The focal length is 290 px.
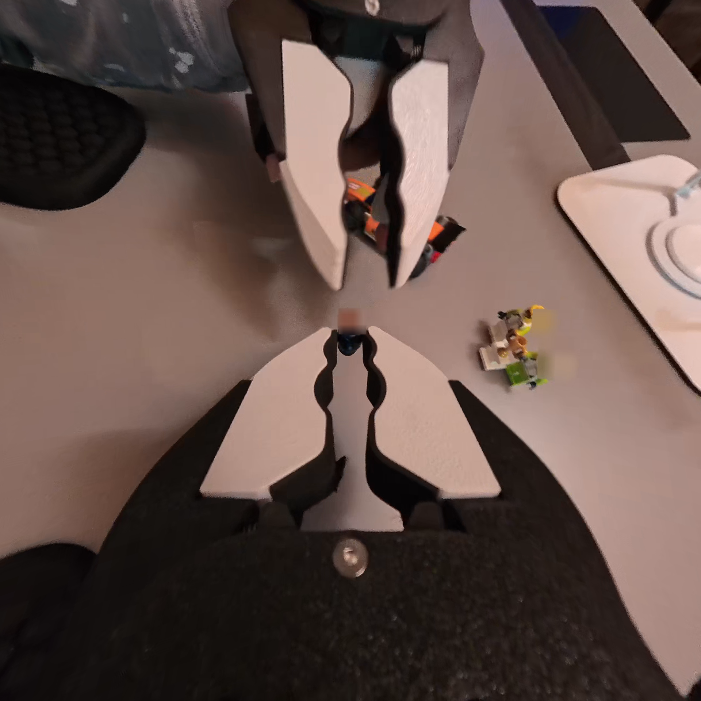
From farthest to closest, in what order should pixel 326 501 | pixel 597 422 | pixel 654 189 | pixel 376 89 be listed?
pixel 654 189
pixel 597 422
pixel 326 501
pixel 376 89

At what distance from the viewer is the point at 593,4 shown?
15.70 inches

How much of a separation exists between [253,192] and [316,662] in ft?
0.948

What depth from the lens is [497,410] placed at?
0.669 ft

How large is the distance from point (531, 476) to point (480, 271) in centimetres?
21.0

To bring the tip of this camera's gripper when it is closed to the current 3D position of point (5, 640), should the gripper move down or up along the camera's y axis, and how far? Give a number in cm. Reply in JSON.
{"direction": "down", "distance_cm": 13.9}

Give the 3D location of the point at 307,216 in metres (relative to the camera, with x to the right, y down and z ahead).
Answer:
(-0.018, -0.057, 0.125)

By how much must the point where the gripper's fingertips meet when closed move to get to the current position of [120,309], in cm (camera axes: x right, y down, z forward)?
(-16.4, -2.1, 6.6)

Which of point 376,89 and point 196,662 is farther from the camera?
point 376,89

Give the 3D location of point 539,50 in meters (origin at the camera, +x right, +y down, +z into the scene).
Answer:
(0.228, -0.361, 0.354)

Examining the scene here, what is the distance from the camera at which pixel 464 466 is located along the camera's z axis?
68mm

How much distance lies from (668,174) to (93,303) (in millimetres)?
521

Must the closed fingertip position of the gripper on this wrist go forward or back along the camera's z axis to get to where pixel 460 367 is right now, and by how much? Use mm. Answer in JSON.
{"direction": "forward", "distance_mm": 69}

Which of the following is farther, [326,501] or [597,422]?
[597,422]

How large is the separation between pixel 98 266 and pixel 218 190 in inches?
4.34

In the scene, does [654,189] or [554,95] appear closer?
[654,189]

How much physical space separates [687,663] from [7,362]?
17.46 inches

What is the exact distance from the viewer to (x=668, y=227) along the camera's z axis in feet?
0.853

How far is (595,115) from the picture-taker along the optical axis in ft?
1.048

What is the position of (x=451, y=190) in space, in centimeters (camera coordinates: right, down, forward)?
(9.3, -14.7, 26.9)

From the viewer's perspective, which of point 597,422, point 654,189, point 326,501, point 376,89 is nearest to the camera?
point 376,89

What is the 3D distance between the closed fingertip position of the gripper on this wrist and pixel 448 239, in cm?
11.9

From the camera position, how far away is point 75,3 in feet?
0.618

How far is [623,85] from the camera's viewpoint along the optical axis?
34.2 centimetres

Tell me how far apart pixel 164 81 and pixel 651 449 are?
0.442 m

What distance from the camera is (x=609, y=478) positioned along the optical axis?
19.3 cm

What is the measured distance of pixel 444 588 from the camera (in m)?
0.046
